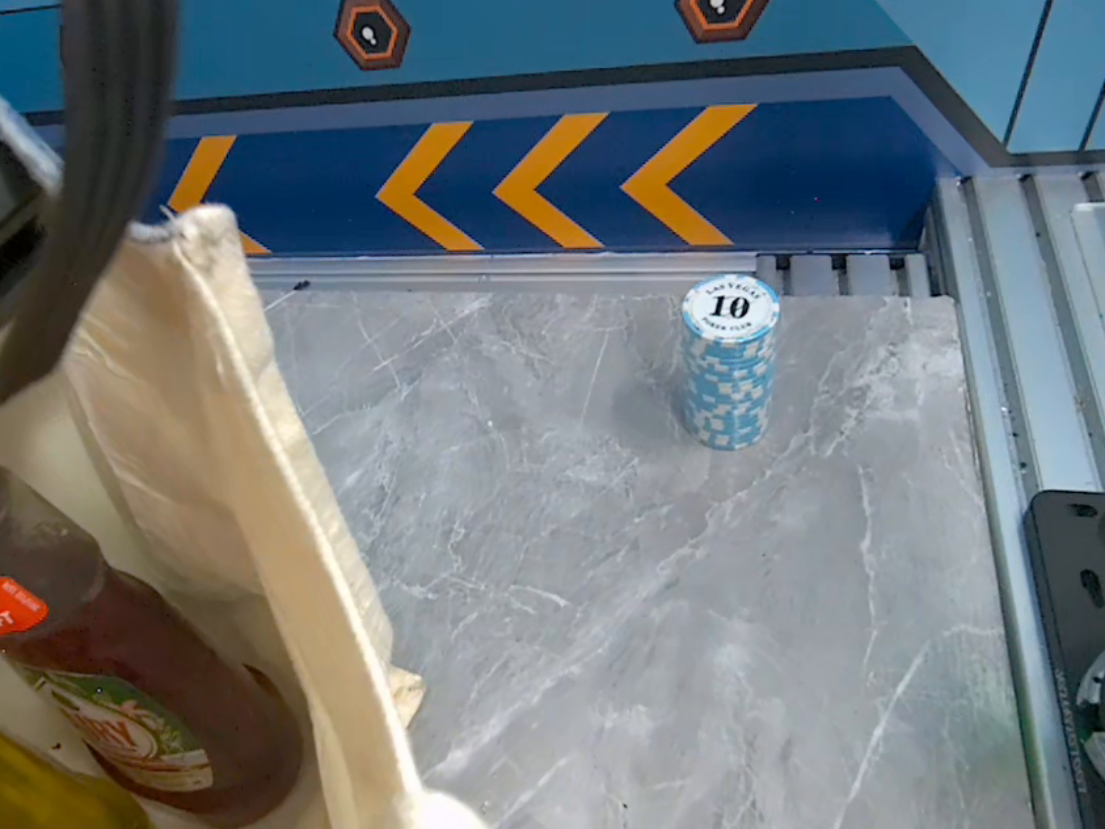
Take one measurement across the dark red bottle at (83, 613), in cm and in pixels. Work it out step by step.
Actual size ≈ 3.8 cm
Edge pixels: (29, 679), (118, 571)
Apparent size = √((118 - 29)² + (679 - 571)²) = 140 px
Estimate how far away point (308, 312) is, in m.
0.544
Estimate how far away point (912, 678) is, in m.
0.342
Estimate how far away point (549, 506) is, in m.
0.423
